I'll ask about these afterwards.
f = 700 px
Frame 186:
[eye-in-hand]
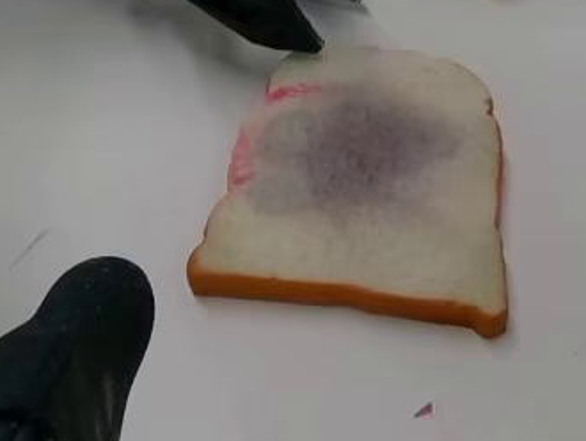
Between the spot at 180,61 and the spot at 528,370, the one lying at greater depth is the spot at 180,61.
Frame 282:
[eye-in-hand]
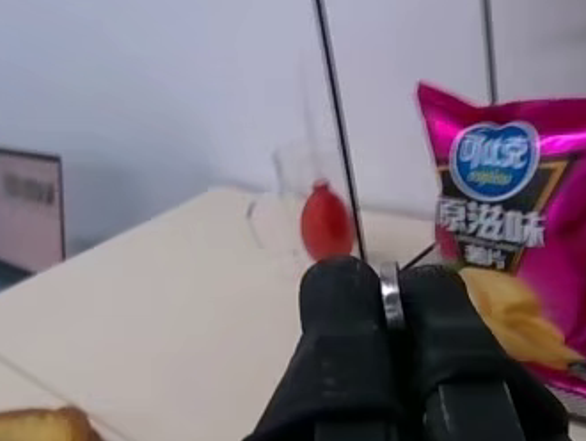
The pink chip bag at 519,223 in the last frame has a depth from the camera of 39.0 centimeters.
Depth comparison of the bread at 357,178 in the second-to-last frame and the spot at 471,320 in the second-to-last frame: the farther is the bread at 357,178 in the second-to-last frame.
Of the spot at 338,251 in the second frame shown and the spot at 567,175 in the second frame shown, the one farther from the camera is the spot at 338,251 in the second frame shown.
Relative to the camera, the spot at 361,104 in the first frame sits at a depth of 29.2 centimeters.
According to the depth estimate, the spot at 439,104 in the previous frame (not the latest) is 29.2 centimeters from the camera.
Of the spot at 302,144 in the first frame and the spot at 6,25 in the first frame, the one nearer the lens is the spot at 302,144 in the first frame.
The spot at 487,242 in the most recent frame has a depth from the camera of 40.8 centimeters.
